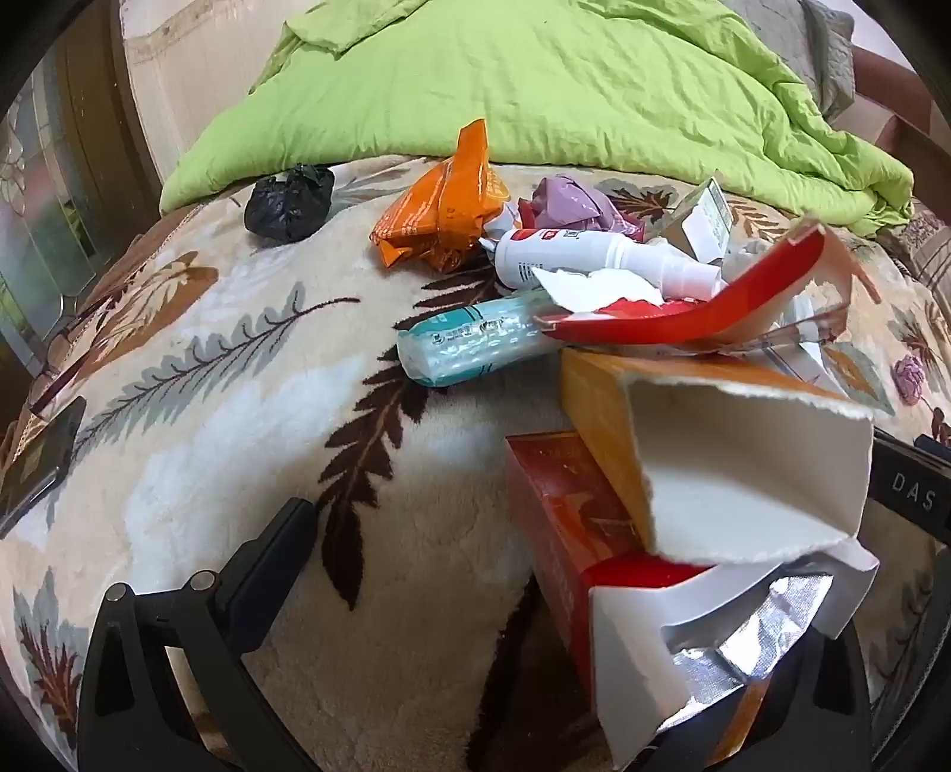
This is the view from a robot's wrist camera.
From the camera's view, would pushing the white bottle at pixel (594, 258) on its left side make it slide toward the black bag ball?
no
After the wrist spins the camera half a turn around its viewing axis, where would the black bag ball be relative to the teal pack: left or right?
right
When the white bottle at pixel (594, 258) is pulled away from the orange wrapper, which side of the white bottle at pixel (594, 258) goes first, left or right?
right
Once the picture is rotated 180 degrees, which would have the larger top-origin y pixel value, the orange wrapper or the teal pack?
the orange wrapper
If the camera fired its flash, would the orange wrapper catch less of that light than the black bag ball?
no
